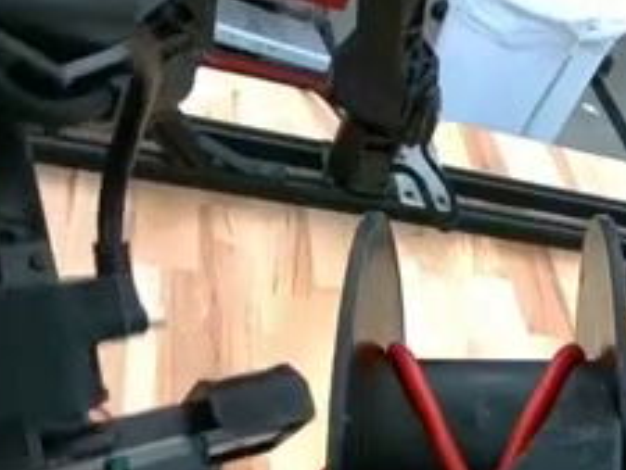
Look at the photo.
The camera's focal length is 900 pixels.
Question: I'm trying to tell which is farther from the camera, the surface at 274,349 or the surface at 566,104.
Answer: the surface at 566,104

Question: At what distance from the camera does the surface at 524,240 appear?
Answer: 32.9 in

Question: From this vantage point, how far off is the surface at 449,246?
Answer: 31.4 in

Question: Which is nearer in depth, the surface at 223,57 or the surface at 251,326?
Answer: the surface at 251,326

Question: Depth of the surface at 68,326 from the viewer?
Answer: 10.2 in

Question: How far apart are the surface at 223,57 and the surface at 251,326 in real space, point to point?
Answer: 66.1 in

